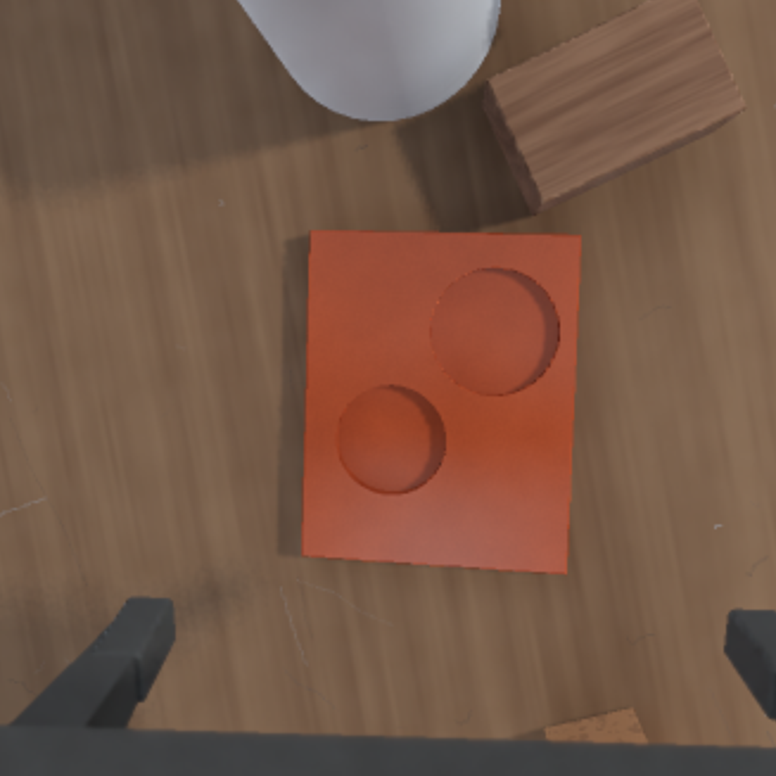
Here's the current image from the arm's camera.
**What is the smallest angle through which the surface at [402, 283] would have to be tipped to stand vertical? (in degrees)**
90 deg

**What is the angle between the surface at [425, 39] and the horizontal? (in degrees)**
90 deg

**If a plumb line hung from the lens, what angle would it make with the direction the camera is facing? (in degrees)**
8 deg

